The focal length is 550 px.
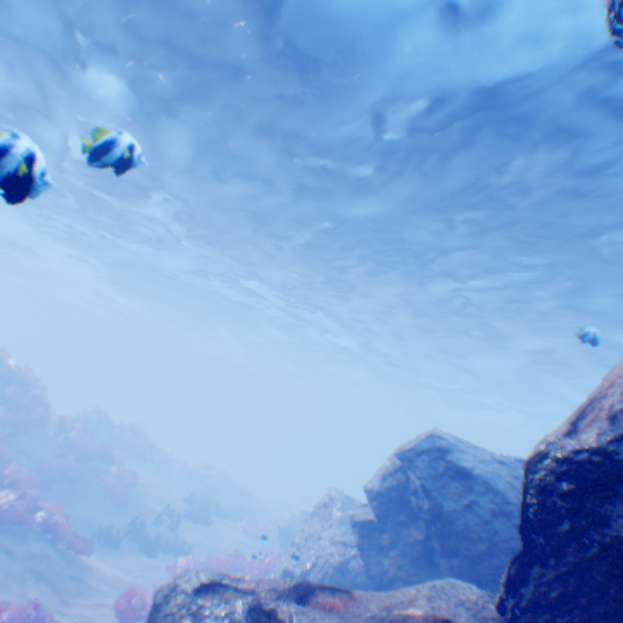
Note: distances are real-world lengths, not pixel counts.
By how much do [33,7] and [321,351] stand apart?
1488 inches

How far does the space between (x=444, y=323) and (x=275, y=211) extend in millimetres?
12848

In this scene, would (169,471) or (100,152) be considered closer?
(100,152)

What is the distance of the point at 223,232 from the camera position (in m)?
25.7

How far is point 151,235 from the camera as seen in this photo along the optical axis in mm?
29498

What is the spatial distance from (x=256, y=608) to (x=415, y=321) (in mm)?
26812

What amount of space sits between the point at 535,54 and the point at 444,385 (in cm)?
3928

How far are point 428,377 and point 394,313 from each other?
16.8m

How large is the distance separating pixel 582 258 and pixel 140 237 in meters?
22.0

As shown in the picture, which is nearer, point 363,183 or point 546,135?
point 546,135

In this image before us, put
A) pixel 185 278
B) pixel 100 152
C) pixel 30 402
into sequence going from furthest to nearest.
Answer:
pixel 185 278 > pixel 30 402 > pixel 100 152

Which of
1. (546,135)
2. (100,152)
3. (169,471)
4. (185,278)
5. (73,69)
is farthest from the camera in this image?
(185,278)

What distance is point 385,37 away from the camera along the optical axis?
1140cm

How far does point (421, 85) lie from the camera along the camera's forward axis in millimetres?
12538

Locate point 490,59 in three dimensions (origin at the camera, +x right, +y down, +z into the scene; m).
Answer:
(3.60, -5.13, 11.28)

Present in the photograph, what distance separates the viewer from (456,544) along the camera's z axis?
339 inches

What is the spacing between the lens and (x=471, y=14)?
33.9ft

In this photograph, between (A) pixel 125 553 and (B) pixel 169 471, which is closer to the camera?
(A) pixel 125 553

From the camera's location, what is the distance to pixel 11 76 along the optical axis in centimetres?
1700

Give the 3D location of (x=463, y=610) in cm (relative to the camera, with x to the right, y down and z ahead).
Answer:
(132, 263, 504)

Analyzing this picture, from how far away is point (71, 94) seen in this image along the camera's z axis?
55.9 ft

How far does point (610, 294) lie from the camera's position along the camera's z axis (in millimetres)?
20754

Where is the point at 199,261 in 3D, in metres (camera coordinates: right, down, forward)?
(-6.62, -2.97, 31.79)
